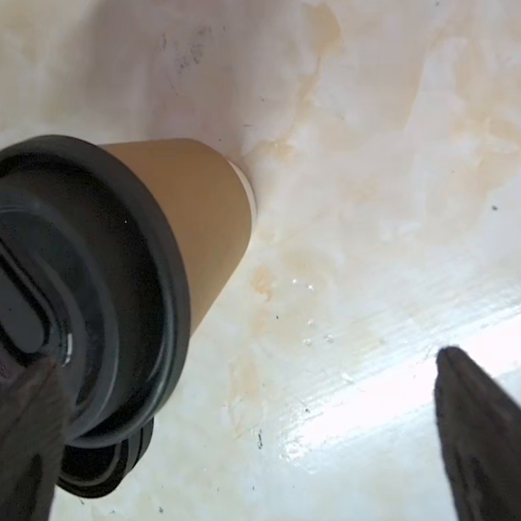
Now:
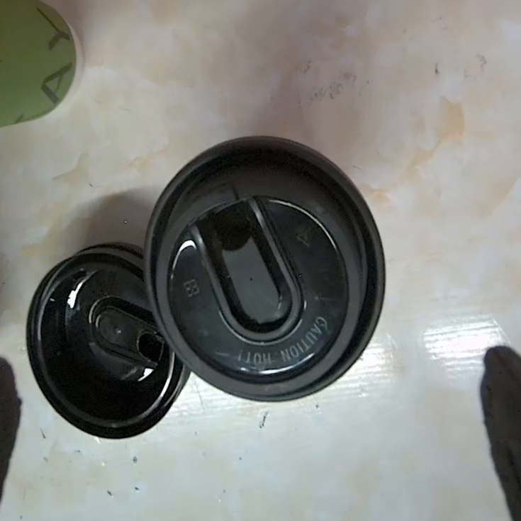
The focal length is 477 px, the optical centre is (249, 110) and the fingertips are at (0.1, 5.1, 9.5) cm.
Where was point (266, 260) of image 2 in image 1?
[14, 280]
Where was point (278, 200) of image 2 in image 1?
out of view
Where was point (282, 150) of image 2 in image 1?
[23, 152]
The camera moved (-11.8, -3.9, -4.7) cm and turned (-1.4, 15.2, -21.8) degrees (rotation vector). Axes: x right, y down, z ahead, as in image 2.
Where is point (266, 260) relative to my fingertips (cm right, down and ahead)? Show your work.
Same point in image 1: (14, 280)
Lens distortion: small
With the camera's turn undone = (14, 280) rotated by (1.4, -15.2, 21.8) degrees = (-226, 155)
Shift in x = -226 - 266 = -492 px
Pixels from centre = -226 - 249 = -475 px
Depth = (focal length * move right - pixels from centre * move ahead) / shift = (477 * (-11.8) - (-475) * (-4.7)) / (-492) = (-5628.6 - 2232.5) / (-492) = -7861.1 / (-492) = 16.0 cm
Right of the camera ~ 0.6 cm
Down from the camera ~ 4.7 cm
Offset = (right, down, depth) - fingertips = (0.6, 4.7, 16.0) - (0.1, 5.1, 9.5) = (0.5, -0.4, 6.5) cm
Between the fingers? no
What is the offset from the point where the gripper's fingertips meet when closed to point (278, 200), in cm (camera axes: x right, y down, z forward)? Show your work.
Same point in image 1: out of view, so can't triangulate
Estimated depth ~ 16.3 cm
Right of the camera ~ 1.0 cm
Down from the camera ~ 2.9 cm
Offset = (right, down, depth) - fingertips = (1.0, 2.9, 16.3) - (0.1, 5.1, 9.5) = (0.9, -2.2, 6.8) cm
Between the fingers? no
